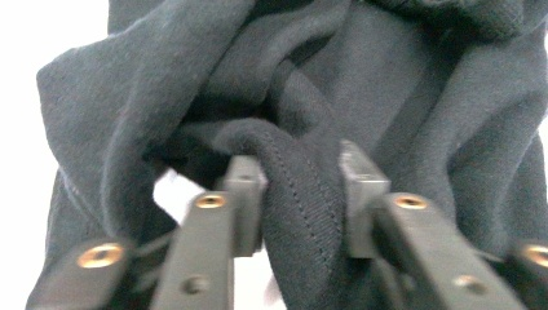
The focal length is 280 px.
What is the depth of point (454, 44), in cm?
14.7
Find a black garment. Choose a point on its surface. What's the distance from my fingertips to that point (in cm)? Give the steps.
Where the fingertips would meet: at (299, 160), depth ≈ 11.2 cm
Black garment: at (217, 79), depth ≈ 10.1 cm
Ahead = object depth - fingertip depth = 10.1 - 11.2 = -1.1 cm
Right of the fingertips ≈ -3.0 cm
Down from the fingertips ≈ -2.9 cm
Total distance = √(ahead² + right² + down²) = √((-1.1)² + (-3.0)² + (-2.9)²) = 4.3 cm
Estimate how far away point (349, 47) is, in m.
0.14
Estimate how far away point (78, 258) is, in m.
0.06
